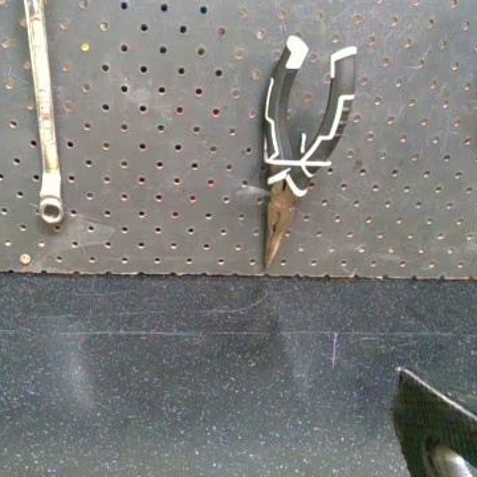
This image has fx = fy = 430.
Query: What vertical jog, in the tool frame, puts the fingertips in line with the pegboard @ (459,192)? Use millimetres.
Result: down: 44mm
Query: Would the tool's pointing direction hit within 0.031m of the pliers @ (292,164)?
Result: nope
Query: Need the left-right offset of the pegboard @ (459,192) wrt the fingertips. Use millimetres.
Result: right: 209mm
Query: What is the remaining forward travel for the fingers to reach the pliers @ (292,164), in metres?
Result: around 0.210m
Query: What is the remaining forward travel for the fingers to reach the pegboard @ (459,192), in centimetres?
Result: around 26.3cm
